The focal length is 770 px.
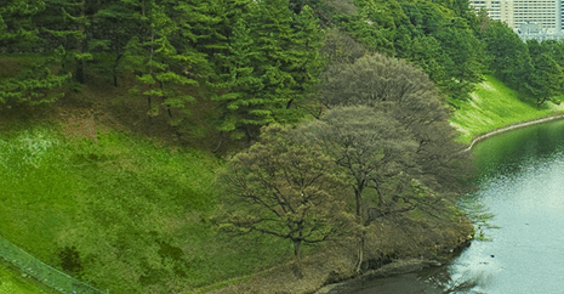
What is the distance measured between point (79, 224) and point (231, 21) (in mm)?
19812

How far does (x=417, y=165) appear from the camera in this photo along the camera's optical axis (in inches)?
1546

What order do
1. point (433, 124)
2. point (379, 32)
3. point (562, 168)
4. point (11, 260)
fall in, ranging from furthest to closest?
1. point (379, 32)
2. point (562, 168)
3. point (433, 124)
4. point (11, 260)

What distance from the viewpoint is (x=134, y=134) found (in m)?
43.8

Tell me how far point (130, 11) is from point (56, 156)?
35.4 ft

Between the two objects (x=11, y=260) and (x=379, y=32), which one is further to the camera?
(x=379, y=32)

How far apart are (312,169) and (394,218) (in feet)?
17.8

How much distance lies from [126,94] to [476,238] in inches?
875

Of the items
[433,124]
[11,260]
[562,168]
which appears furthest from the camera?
[562,168]

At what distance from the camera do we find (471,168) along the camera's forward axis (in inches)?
1787

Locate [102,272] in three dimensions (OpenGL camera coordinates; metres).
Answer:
(-7.34, -5.21, -32.63)

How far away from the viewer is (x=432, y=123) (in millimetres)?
45057

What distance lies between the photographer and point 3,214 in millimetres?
34478

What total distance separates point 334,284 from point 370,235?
3944mm

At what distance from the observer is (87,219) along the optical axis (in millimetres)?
35678

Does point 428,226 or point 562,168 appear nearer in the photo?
point 428,226

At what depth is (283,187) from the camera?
33517mm

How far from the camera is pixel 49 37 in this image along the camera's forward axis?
1888 inches

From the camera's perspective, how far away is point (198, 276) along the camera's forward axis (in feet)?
111

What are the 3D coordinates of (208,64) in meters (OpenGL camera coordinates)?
(-4.14, 4.64, -45.46)

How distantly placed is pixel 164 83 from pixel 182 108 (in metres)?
3.15

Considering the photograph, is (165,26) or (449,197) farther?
(165,26)

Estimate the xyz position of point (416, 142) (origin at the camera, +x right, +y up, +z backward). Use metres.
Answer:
(6.95, 0.24, -39.34)
